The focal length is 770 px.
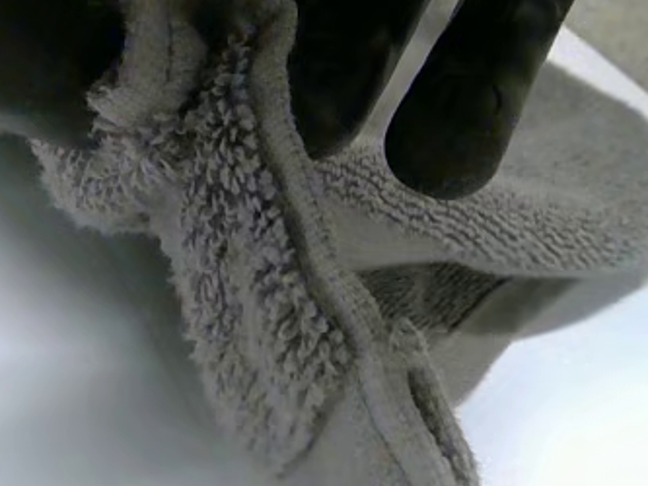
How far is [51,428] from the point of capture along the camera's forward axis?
17.7cm

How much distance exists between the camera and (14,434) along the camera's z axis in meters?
0.172

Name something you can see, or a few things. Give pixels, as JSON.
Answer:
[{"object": "towel", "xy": [230, 208]}]

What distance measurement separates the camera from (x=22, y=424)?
17.4cm

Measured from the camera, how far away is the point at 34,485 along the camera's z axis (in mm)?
166

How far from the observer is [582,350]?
0.313 metres

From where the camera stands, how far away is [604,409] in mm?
292

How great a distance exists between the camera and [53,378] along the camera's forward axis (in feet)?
0.613

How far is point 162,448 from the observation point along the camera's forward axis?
7.41 inches
